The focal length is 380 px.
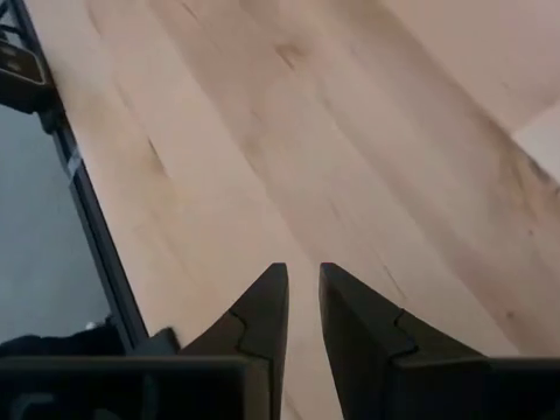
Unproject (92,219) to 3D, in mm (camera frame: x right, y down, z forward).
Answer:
(-122, 6, 244)

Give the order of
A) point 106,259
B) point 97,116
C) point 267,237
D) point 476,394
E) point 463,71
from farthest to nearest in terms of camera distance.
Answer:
point 97,116 > point 106,259 > point 267,237 > point 463,71 > point 476,394

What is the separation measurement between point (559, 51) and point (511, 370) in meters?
0.150

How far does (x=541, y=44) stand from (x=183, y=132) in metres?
0.172

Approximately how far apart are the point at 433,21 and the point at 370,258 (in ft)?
0.343

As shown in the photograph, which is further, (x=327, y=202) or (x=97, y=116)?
(x=97, y=116)

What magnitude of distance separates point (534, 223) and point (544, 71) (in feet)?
0.185

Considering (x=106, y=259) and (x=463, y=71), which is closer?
(x=463, y=71)

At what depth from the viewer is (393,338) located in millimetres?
64

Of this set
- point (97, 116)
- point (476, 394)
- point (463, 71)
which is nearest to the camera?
point (476, 394)

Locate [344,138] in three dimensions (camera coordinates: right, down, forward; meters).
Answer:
(0.029, -0.032, 0.172)

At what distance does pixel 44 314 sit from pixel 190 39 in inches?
67.48

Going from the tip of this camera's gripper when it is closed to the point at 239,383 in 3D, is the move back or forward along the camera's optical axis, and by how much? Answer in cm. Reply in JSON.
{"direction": "back", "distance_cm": 7.5}

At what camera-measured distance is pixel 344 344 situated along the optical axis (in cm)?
8.0

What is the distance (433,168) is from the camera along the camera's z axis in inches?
5.97

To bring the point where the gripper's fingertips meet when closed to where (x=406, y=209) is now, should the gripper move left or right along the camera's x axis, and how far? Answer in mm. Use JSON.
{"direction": "right", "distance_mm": 43}

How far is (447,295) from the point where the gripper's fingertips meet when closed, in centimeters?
6.4

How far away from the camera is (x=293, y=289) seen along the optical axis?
169mm

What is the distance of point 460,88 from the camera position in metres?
0.153

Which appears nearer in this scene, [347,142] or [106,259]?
[347,142]

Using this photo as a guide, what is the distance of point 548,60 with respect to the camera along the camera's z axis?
14.0 cm

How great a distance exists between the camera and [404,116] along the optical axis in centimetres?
16.1

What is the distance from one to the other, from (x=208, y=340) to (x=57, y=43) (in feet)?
1.093

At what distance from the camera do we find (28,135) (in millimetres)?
1887

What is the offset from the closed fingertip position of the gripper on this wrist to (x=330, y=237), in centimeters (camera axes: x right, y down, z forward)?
(1.4, -0.7, 5.7)

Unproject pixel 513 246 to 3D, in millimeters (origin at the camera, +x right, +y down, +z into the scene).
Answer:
(82, 13, 134)

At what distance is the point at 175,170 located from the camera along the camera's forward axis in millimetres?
215
